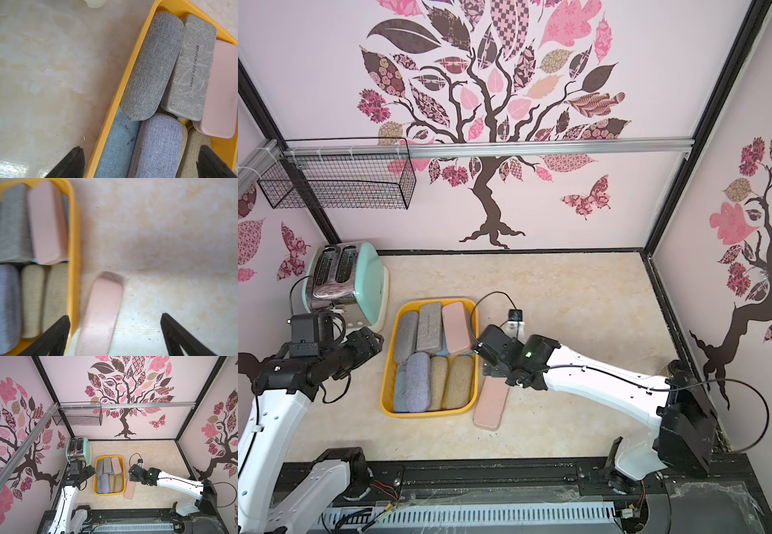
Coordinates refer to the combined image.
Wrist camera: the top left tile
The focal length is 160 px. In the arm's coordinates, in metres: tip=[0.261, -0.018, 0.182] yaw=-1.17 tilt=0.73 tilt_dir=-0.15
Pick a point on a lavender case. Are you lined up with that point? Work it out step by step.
Lavender case: pixel (155, 163)
Spot straight below the gripper: (102, 126)
Gap right in the image: about 0.067 m
Gap up in the image: about -0.047 m
Image right, in the arm's axes = (cos(yaw), sin(yaw)) = (cos(-1.17), sin(-1.17)) = (0.390, -0.921)
Image up, in the arm's axes = (-sin(yaw), cos(yaw)) = (0.921, 0.390)
Move = gap right * image right + gap up * image up = 0.067 * (0.390, -0.921) + (-0.047) * (0.921, 0.390) = (-0.017, -0.080) m
Target = tip + move = (0.261, -0.018) + (-0.017, -0.080) = (0.244, -0.098) m
Length of the move = sqrt((-0.017)^2 + (-0.080)^2) = 0.082 m
Lined up (within 0.02 m)? 0.082 >= 0.02, so no
